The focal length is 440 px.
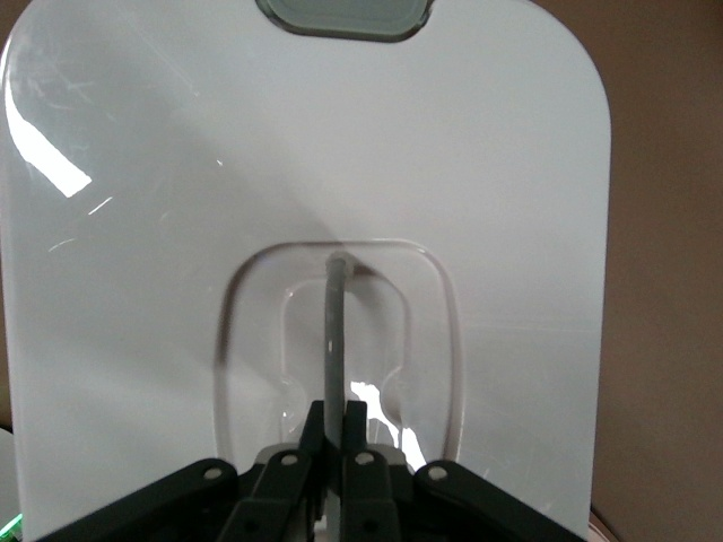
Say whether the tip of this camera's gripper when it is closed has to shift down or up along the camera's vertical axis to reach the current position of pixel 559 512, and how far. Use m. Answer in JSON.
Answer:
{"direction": "down", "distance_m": 0.046}

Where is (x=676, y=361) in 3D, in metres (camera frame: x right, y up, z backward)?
(0.349, -0.097, -0.486)

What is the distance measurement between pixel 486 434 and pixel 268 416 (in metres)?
0.096

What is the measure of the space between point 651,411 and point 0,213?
60.4 centimetres

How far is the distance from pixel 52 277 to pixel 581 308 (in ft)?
0.703

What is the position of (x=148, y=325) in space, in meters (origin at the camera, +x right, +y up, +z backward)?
(-0.083, -0.019, -0.168)

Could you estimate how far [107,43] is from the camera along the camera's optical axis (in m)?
0.153

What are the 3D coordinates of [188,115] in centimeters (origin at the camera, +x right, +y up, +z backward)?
(-6.5, 5.9, -16.1)

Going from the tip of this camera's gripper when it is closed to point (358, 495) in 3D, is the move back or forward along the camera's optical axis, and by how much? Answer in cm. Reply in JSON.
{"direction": "back", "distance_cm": 6.7}

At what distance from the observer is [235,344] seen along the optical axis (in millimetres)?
176

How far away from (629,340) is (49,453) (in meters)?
0.524

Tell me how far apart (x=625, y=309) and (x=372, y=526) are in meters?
0.484

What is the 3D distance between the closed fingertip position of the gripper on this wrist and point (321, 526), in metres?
0.036

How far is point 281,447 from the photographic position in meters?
0.126

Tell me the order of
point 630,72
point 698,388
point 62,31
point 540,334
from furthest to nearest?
point 698,388
point 630,72
point 540,334
point 62,31

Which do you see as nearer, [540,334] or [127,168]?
[127,168]

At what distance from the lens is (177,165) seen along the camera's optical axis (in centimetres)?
16.4

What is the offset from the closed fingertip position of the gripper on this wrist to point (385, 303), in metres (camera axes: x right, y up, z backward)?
(0.019, 0.051, -0.023)

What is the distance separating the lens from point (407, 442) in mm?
193

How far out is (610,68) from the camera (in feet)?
1.388

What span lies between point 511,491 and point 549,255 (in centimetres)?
10.8

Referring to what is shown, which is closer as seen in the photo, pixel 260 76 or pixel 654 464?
pixel 260 76

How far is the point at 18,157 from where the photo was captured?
15.2cm

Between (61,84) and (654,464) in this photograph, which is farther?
(654,464)

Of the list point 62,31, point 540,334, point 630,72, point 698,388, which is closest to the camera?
point 62,31

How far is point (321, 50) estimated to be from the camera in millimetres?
161

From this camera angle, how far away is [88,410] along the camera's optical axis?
169mm
